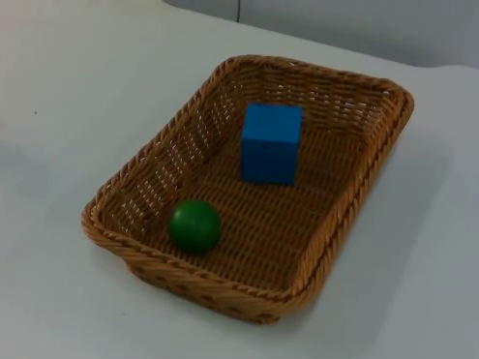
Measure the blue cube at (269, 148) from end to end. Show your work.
Actual size ≈ 6.9 cm
Opposite edges: (266, 182), (273, 105)
Size in the image = √((273 − 266)² + (182 − 105)²) = 77 px
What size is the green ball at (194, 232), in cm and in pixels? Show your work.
Actual size ≈ 4.4 cm
Opposite edges: (194, 200), (194, 254)
Size in the image = 254 − 200 = 54 px
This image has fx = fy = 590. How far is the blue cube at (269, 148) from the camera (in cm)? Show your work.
Distance from the camera = focal length × actual size / size in the image = 590 × 6.9 / 77 = 52.9 cm
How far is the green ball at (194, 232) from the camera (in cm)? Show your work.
Distance from the camera = focal length × actual size / size in the image = 590 × 4.4 / 54 = 48.1 cm
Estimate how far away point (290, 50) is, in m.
0.73
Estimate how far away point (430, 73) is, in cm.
68.8
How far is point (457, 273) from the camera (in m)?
0.49
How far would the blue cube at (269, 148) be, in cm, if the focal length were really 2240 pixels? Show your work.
Distance from the camera = focal length × actual size / size in the image = 2240 × 6.9 / 77 = 200.7 cm
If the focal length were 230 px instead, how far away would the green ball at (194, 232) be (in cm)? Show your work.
Distance from the camera = focal length × actual size / size in the image = 230 × 4.4 / 54 = 18.7 cm
